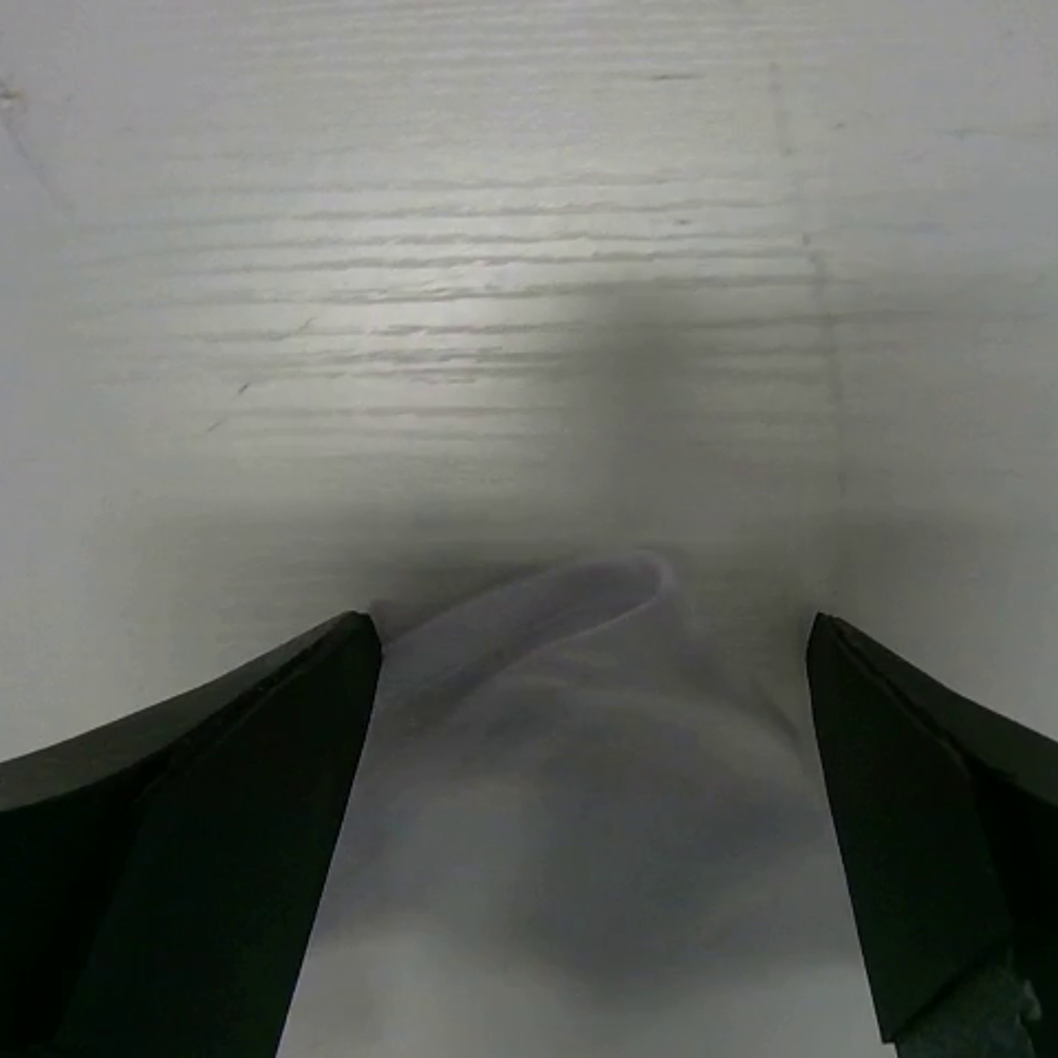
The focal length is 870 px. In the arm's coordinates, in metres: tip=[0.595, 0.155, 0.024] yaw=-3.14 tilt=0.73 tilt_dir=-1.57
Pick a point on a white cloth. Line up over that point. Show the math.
White cloth: pixel (589, 865)
Spot straight below the gripper: (591, 628)
Gap right in the picture ≈ 0.000 m
Gap up in the picture ≈ -0.048 m
Picture right, in the arm's axes = (cos(yaw), sin(yaw)) = (cos(-3.14), sin(-3.14)) = (-1.000, -0.002)
Picture up, in the arm's axes = (-sin(yaw), cos(yaw)) = (0.002, -1.000)
Move = gap right × picture right + gap up × picture up = 0.000 × (-1.000, -0.002) + (-0.048) × (0.002, -1.000) = (0.000, 0.048) m
New position = tip + move = (0.595, 0.155) + (0.000, 0.048) = (0.595, 0.203) m
Distance to move = √(0.000² + 0.048²) = 0.048 m
Already lined up (within 0.02 m)? 0.048 ≥ 0.02, so no
